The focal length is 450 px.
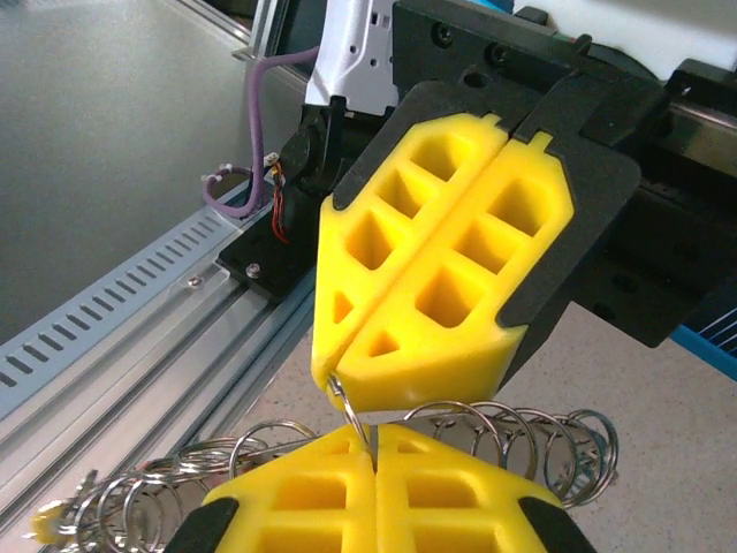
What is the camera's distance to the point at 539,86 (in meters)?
0.104

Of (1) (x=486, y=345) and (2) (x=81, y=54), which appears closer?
(1) (x=486, y=345)

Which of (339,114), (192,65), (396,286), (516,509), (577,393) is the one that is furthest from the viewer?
(192,65)

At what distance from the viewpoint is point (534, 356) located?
495 millimetres

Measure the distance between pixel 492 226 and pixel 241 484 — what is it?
62 millimetres

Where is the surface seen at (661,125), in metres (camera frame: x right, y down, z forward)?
(0.064, -0.035, 0.099)

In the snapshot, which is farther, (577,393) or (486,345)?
(577,393)

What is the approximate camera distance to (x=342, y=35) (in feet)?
1.082

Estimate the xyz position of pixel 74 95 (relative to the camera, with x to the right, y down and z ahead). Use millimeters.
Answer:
(-308, -194, 464)

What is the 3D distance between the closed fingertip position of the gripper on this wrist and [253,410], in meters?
0.257

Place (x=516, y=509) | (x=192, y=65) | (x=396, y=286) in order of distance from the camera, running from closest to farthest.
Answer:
(x=516, y=509) → (x=396, y=286) → (x=192, y=65)

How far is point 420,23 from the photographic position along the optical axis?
0.383ft

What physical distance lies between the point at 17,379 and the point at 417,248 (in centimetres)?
30.7

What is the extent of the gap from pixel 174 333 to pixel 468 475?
0.317 meters

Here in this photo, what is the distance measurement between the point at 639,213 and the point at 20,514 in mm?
319

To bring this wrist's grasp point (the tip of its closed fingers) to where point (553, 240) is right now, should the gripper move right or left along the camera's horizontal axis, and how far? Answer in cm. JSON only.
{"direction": "right", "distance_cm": 3.2}

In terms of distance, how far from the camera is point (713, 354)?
0.688 meters

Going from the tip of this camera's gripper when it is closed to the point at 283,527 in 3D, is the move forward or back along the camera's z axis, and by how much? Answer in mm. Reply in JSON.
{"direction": "back", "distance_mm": 34}

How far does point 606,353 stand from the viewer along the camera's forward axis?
0.553 metres

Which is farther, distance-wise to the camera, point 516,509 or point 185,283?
point 185,283

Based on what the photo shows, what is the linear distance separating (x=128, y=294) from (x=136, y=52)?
0.383 meters

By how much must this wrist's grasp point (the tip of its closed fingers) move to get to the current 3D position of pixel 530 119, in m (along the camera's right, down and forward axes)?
(0.032, -0.068, 0.000)

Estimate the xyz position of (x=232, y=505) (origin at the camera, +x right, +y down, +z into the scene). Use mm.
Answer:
(-19, 31, 63)

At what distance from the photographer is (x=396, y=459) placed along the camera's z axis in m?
0.075

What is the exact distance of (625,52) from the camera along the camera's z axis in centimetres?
12.0

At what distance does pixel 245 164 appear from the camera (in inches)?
19.90

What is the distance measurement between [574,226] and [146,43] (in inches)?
26.46
